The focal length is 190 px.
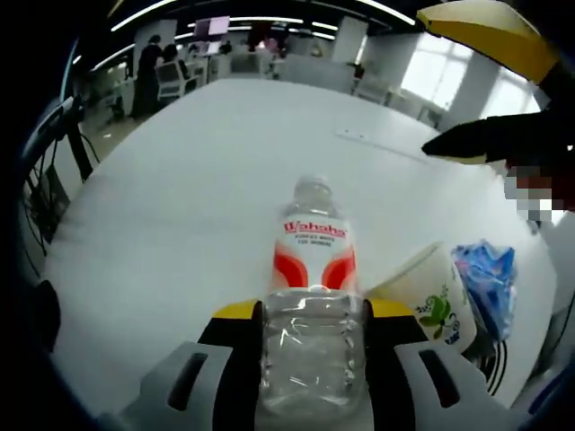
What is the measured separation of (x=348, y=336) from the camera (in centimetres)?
7.5

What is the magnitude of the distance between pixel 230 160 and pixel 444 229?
0.322 meters

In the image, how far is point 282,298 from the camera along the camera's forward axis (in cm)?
8.4

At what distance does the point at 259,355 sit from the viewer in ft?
0.225

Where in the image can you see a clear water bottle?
[313,269]

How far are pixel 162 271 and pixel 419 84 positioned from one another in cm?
430.4

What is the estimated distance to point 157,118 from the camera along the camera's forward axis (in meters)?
0.303

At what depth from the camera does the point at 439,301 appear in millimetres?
88

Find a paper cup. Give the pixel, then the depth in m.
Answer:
(430, 292), 0.091 m

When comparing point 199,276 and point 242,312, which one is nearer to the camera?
point 242,312

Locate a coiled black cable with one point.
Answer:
(492,359)

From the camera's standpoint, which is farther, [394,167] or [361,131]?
[361,131]

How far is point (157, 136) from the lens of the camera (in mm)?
249

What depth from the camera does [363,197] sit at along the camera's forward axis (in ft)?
0.766

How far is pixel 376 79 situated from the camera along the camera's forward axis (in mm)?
2225

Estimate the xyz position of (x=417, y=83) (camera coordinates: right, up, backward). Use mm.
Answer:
(2219, 2738, -2552)

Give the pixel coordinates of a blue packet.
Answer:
(486, 277)

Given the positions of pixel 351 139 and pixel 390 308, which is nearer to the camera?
pixel 390 308

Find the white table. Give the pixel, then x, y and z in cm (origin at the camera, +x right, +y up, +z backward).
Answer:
(206, 171), at (-12.3, 6.2, -20.8)

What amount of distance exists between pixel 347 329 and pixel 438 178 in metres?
0.426

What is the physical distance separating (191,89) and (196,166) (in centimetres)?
272.9

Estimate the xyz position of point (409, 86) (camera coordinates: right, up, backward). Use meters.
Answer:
(2.147, 2.780, -2.784)
